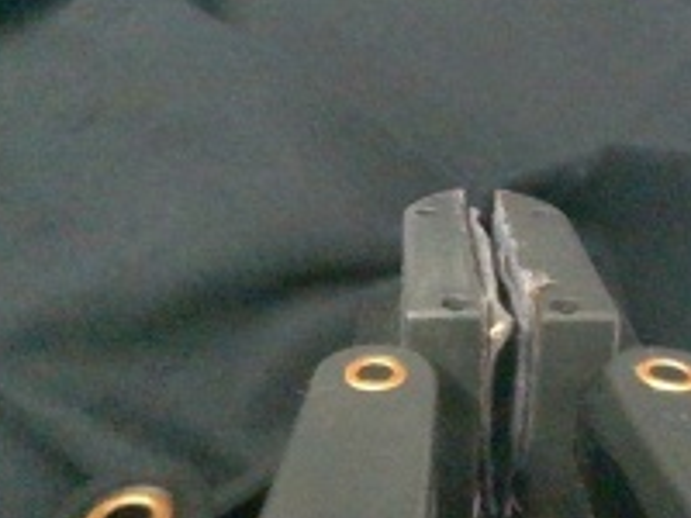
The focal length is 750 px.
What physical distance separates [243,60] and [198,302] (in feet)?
0.252

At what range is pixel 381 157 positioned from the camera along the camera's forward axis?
0.632ft

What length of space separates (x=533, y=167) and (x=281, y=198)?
6.3cm

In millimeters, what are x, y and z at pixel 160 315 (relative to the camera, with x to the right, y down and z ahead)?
(-43, 13, 180)

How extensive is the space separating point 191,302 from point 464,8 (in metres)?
0.117

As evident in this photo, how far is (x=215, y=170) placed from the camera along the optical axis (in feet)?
0.646

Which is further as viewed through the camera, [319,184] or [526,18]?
[526,18]

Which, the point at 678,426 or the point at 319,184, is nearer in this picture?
the point at 678,426

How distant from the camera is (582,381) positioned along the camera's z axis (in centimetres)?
7.8

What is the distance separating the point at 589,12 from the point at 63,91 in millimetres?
157

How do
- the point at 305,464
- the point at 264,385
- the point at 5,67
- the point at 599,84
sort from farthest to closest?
1. the point at 5,67
2. the point at 599,84
3. the point at 264,385
4. the point at 305,464

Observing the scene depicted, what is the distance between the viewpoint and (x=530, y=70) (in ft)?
0.660

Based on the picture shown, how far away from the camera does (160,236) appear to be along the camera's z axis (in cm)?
18.9

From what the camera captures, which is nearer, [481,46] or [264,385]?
[264,385]

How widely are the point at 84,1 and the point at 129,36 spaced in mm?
27

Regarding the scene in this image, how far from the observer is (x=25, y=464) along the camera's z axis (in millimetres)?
172

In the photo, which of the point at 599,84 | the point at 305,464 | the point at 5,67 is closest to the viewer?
the point at 305,464

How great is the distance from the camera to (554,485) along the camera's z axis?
0.083 m

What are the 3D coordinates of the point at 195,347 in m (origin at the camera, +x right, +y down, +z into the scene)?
(-0.034, 0.020, 0.177)

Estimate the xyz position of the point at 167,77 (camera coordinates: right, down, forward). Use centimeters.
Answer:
(-5.1, -5.3, 21.8)

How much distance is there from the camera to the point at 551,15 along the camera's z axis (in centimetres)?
21.0

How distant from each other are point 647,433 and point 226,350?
0.407 feet

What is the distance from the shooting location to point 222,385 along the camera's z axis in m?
0.170
